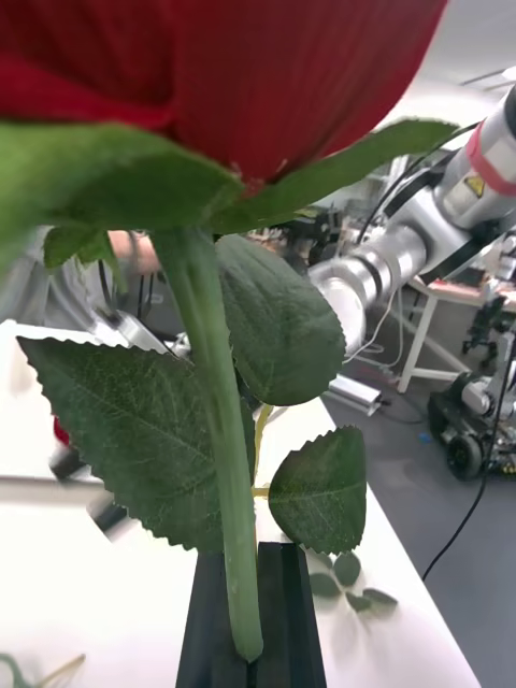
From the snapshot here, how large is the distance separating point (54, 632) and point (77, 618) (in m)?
0.02

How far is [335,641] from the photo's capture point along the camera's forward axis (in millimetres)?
432

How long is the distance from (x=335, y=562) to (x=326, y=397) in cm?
208.3

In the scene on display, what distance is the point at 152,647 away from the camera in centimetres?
39.4

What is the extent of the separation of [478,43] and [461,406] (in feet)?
12.49

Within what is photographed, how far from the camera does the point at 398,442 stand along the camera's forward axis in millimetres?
2246

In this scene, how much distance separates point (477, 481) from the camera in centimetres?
205.8

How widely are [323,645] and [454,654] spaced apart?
145 millimetres

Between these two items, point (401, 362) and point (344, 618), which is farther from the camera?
point (401, 362)

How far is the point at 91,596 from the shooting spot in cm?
42.9

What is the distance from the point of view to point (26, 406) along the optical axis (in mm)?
691

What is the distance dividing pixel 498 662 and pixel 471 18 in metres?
4.76

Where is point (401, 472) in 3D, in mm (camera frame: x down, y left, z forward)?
(615, -699, 2013)

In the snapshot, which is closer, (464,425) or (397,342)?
(464,425)

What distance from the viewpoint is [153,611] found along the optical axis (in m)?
0.43

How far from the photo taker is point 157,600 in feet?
1.43

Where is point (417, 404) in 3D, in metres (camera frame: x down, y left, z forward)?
(0.388, -1.041, 2.702)

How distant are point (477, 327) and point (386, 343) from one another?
158.8 cm

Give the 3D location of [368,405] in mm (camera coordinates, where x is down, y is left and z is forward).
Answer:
(359, -658, 2465)

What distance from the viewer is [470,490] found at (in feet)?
6.48

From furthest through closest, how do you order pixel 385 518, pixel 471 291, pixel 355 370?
pixel 355 370, pixel 471 291, pixel 385 518

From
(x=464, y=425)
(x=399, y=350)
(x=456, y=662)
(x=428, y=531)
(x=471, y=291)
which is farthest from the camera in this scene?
(x=399, y=350)

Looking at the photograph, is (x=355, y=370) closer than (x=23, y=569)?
No
